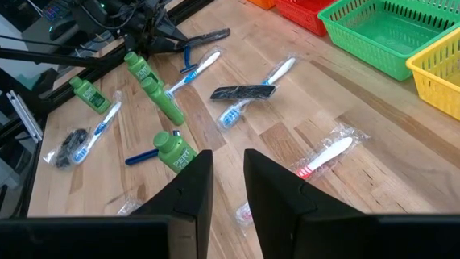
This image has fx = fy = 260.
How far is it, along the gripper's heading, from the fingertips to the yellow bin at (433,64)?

Looks like 18.5 cm.

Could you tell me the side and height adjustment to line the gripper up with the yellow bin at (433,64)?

Translate 23.4 cm to the right and 0.8 cm up.

